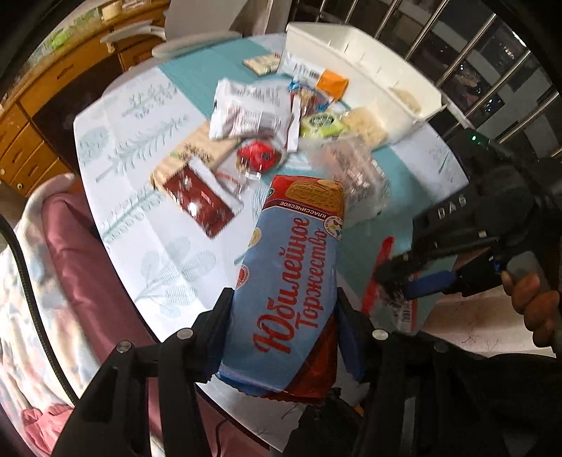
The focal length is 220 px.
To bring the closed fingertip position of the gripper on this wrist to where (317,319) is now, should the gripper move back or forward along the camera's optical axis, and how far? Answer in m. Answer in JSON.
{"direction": "back", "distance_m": 0.035}

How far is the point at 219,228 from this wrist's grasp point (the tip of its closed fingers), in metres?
0.13

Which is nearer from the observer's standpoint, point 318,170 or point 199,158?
point 199,158

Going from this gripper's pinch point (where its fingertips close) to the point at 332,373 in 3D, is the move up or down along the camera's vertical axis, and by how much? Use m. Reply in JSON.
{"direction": "down", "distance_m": 0.027}

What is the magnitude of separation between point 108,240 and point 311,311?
0.811ft

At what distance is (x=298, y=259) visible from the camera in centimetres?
11.1

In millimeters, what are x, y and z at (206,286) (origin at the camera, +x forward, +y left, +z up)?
(212, 75, -49)

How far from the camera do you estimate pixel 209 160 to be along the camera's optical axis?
0.772 feet

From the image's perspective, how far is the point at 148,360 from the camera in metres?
0.06

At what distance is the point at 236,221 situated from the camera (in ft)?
0.77

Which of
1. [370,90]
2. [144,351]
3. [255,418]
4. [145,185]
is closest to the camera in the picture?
[144,351]

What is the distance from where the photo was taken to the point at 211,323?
83 mm

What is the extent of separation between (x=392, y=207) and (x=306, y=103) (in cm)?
19.6

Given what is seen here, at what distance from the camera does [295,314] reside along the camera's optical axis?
9.6cm

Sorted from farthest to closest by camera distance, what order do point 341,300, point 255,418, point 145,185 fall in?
point 145,185 > point 255,418 > point 341,300

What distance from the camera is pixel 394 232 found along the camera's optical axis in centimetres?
27.2

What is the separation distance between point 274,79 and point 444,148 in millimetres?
416

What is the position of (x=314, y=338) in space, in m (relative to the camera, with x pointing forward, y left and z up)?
(0.091, -0.016, -0.046)

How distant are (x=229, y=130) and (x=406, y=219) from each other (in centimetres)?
27.5

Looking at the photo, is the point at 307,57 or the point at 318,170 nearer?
the point at 318,170

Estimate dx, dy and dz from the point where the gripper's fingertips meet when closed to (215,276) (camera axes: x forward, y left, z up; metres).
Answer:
(0.086, 0.066, -0.004)

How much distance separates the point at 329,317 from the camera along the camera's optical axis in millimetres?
97

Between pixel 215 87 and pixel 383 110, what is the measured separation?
281mm

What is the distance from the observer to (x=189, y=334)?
0.07 metres

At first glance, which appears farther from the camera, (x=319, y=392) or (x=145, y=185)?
(x=145, y=185)

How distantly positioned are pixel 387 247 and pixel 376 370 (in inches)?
6.25

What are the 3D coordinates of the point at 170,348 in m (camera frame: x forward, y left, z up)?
(0.065, 0.040, -0.040)
